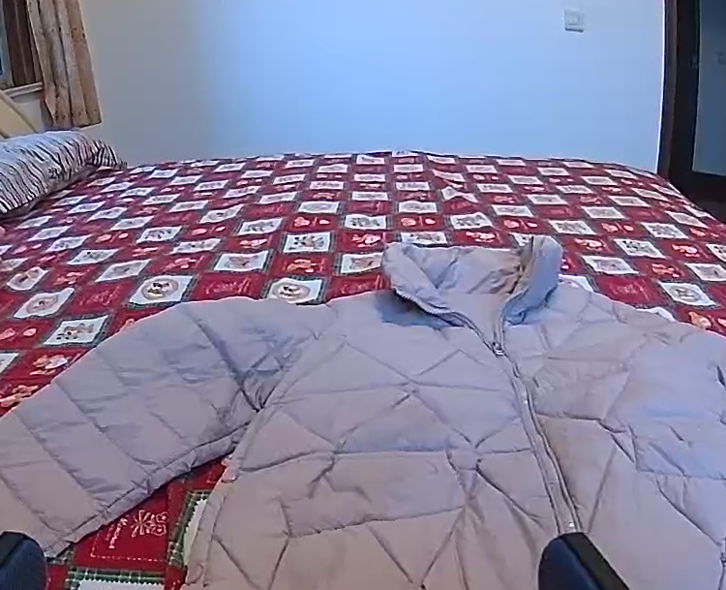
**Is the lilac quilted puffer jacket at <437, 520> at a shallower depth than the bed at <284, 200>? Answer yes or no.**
yes

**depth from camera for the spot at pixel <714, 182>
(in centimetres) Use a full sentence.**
The camera is separated from the spot at pixel <714, 182> by 387.4cm.

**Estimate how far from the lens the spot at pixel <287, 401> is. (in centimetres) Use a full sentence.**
The camera is separated from the spot at pixel <287, 401> by 51.0cm.

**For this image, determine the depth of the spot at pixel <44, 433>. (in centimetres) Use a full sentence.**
From the lens, the spot at pixel <44, 433> is about 45.3cm away.

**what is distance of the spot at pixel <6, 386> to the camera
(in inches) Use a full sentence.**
The spot at pixel <6, 386> is at a depth of 23.5in.

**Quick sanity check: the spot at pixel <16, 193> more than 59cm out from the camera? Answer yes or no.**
yes

